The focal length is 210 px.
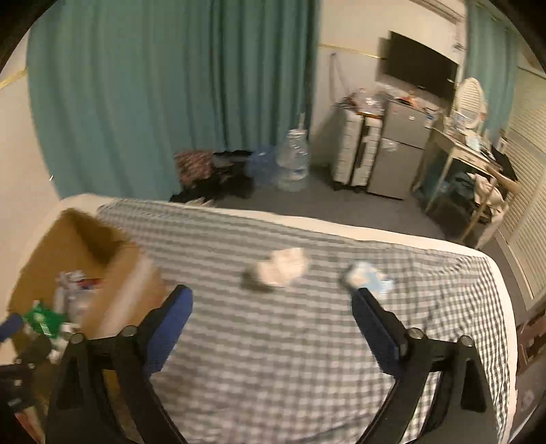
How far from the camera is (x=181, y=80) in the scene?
1.101 m

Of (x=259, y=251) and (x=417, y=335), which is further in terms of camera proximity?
(x=259, y=251)

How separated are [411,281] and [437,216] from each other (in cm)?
160.9

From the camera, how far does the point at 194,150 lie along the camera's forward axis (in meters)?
1.585

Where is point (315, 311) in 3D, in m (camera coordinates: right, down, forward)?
(0.065, 0.128, 0.307)

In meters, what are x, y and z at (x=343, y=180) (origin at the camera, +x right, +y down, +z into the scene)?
(0.536, -0.374, 1.526)

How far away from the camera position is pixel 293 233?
398 mm

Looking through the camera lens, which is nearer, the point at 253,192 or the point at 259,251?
the point at 259,251

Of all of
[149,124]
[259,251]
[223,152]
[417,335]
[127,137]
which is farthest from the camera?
[223,152]

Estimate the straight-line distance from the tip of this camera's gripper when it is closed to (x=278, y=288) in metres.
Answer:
0.213

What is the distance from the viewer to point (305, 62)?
129.9cm

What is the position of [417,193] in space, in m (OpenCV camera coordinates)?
(1.352, -0.337, 1.630)

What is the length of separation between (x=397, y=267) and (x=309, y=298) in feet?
0.570

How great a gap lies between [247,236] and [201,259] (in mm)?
96

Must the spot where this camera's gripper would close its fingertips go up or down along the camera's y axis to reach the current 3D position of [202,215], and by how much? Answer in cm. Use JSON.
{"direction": "up", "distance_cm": 6.4}

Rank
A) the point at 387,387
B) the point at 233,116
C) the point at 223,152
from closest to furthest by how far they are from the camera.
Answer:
the point at 387,387, the point at 233,116, the point at 223,152

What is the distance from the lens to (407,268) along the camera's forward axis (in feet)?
1.072

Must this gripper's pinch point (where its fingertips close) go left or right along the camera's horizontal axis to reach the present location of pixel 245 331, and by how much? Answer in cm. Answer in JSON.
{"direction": "left", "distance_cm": 4.2}

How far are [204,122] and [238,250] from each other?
64.71 inches

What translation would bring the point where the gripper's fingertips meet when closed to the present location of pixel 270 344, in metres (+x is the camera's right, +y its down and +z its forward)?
(-0.006, 0.129, 0.142)

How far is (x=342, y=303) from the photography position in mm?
315

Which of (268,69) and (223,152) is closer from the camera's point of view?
(268,69)

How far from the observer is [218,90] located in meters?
1.521

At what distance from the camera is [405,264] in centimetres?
33.2

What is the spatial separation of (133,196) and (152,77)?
2.215 ft

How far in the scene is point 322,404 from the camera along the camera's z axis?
20.4 cm

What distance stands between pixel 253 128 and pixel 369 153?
1060 mm
